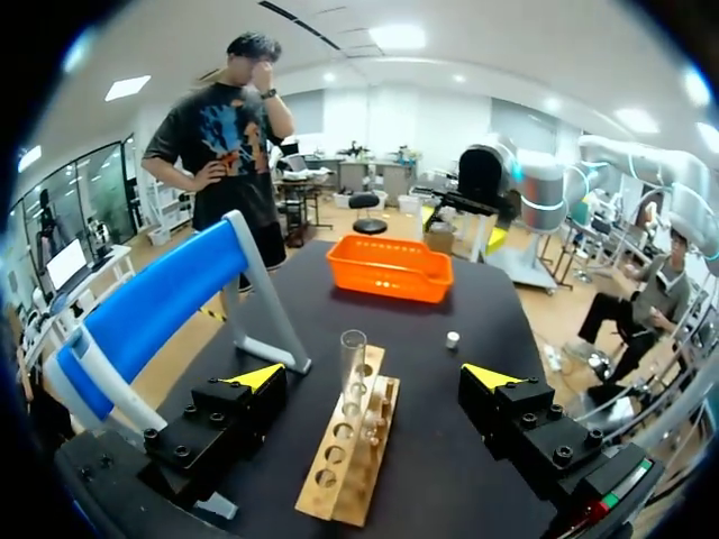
1. Estimate how far from the lens point (417, 467) is.
The camera is 0.247 m from point (417, 467).
2. Point (402, 334) — depth?
I'd estimate 0.471 m.
3. delta depth point (540, 151) vs point (552, 321)?
2.136 m, approximately.
